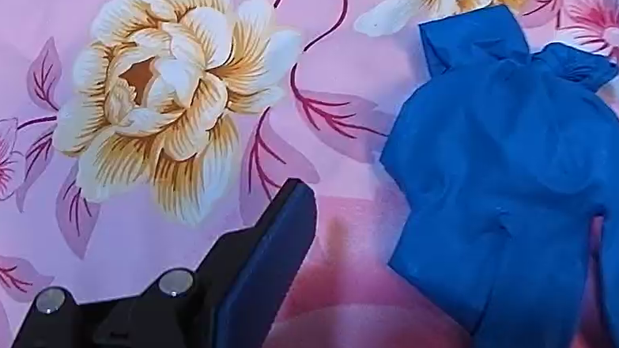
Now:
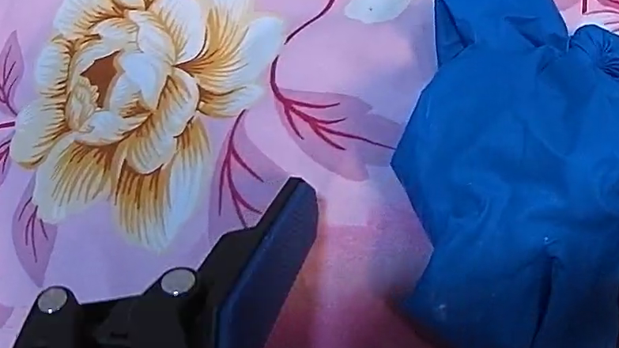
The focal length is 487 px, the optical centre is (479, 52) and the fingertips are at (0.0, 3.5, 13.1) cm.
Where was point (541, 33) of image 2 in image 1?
[506, 51]
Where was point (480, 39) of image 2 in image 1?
[455, 63]
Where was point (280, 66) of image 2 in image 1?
[298, 71]
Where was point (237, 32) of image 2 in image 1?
[260, 43]
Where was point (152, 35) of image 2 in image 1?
[184, 44]
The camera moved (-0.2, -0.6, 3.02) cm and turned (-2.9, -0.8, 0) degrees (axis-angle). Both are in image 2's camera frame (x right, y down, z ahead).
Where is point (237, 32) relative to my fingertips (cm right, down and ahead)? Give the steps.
Same point in image 1: (260, 43)
Lens distortion: too large to triangulate
Depth by eye ≈ 15.3 cm
Right of the camera ≈ -8.4 cm
Down from the camera ≈ -0.7 cm
Offset = (right, down, depth) - fingertips = (-8.4, -0.7, 15.3) - (0.0, 3.5, 13.1) = (-8.4, -4.2, 2.2) cm
Would closing now pinch that exact spot? no
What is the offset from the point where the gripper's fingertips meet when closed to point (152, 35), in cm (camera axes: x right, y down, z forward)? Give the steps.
Same point in image 1: (184, 44)
Lens distortion: too large to triangulate
Depth by eye ≈ 14.6 cm
Right of the camera ≈ -11.8 cm
Down from the camera ≈ -0.6 cm
Offset = (right, down, depth) - fingertips = (-11.8, -0.6, 14.6) - (0.0, 3.5, 13.1) = (-11.8, -4.1, 1.5) cm
Would closing now pinch that exact spot? no
